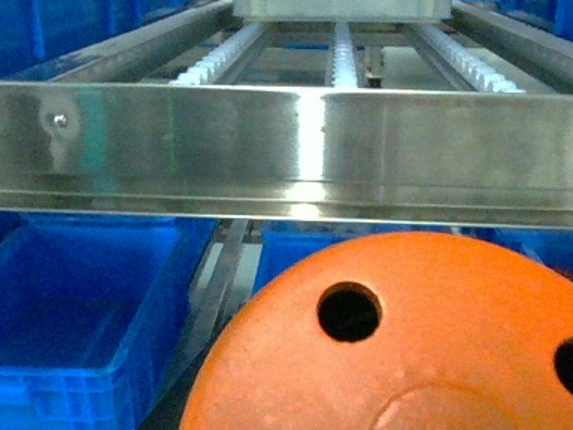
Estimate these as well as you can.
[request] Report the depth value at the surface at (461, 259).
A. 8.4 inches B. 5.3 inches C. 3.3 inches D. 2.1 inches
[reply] C. 3.3 inches
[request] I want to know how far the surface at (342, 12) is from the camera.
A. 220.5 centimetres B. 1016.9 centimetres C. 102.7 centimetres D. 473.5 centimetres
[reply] C. 102.7 centimetres
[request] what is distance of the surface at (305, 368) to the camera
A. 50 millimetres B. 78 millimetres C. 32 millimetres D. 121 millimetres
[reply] B. 78 millimetres
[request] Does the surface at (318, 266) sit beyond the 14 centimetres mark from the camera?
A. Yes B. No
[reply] B. No
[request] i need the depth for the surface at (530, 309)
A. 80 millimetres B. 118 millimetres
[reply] A. 80 millimetres
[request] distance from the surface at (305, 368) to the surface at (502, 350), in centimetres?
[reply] 2.5 centimetres
